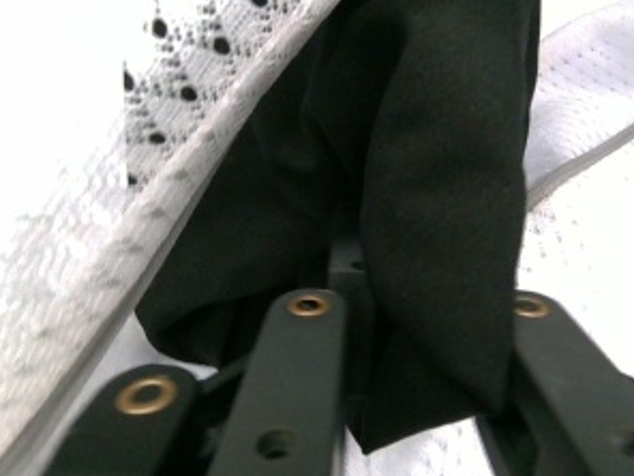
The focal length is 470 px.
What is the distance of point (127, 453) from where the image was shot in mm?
53

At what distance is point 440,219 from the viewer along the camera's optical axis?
7.1 centimetres

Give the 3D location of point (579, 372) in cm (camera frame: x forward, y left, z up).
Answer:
(5.7, -3.4, -1.7)

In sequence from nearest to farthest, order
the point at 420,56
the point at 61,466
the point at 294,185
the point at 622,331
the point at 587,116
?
the point at 61,466 → the point at 420,56 → the point at 294,185 → the point at 622,331 → the point at 587,116

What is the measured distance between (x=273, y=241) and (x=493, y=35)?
2.75 inches

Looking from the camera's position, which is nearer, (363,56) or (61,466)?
(61,466)

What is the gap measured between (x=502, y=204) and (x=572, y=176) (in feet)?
0.42

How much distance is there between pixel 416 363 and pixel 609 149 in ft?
0.51

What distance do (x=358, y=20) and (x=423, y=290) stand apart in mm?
51

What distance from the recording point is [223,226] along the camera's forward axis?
4.99 inches

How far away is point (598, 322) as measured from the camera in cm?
14.9

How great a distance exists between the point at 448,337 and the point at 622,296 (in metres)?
0.12

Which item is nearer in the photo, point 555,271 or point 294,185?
point 294,185

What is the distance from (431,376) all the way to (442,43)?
0.179 ft

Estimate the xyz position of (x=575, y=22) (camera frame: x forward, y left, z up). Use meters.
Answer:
(0.200, -0.117, 0.098)

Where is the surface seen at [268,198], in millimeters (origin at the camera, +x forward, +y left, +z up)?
(121, 12, 10)

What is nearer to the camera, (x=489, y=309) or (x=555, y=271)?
(x=489, y=309)

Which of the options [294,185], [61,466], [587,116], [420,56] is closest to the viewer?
[61,466]

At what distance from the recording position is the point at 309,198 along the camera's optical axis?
0.11 m

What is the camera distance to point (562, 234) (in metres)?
0.16

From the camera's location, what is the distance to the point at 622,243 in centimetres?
16.1

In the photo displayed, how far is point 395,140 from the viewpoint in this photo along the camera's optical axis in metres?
0.08

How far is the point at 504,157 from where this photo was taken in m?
0.07
